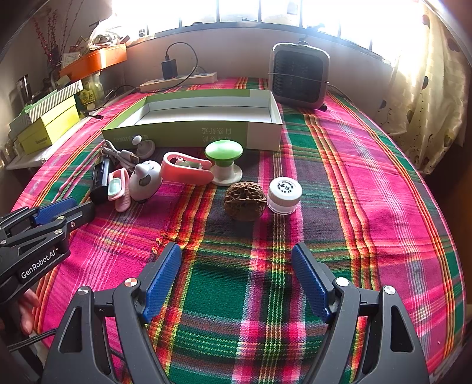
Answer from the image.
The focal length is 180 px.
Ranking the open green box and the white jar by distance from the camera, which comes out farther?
open green box
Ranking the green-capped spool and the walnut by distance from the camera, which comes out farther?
green-capped spool
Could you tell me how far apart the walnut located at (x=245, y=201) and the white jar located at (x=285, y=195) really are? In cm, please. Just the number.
3.2
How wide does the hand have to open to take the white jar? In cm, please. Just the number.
2.6
